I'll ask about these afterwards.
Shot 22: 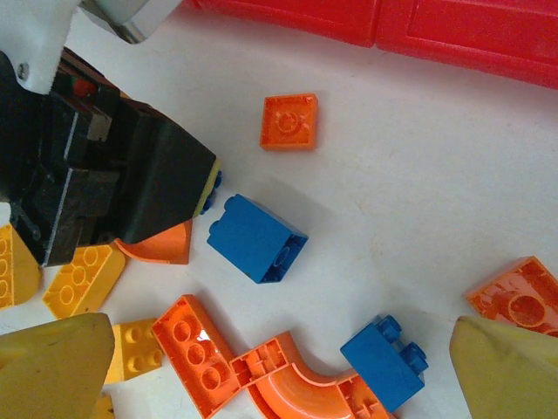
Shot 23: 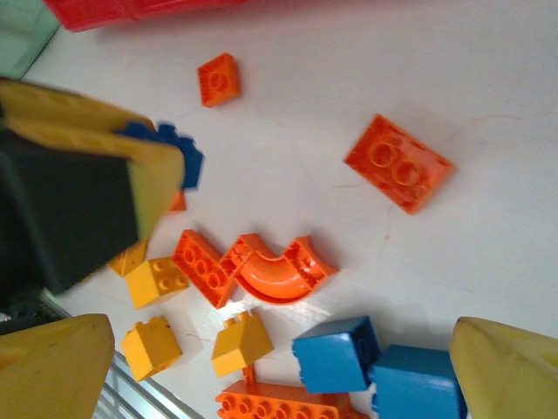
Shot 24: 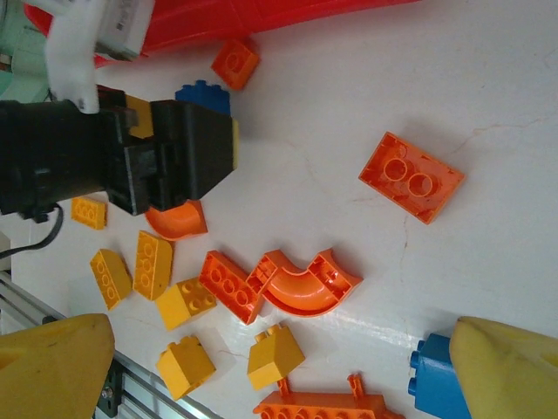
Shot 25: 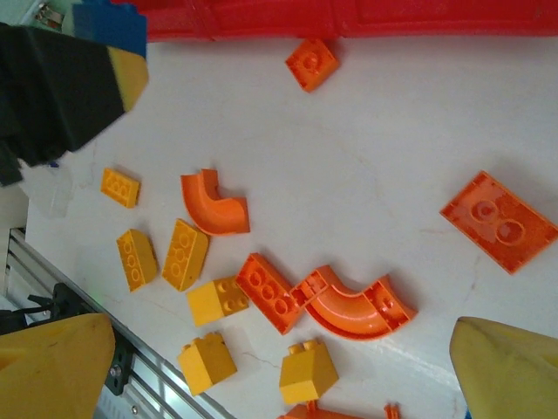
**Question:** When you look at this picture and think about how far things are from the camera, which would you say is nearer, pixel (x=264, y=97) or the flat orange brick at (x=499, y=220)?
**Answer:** the flat orange brick at (x=499, y=220)

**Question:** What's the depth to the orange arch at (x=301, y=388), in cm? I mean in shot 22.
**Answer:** 17.3 centimetres

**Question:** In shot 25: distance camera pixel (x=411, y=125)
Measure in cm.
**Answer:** 22.4 centimetres

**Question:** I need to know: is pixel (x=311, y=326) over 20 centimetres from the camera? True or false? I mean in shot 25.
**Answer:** true

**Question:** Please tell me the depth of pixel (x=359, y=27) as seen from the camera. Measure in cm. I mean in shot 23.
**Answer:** 20.9 centimetres

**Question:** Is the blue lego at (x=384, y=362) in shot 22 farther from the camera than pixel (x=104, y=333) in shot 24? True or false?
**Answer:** true

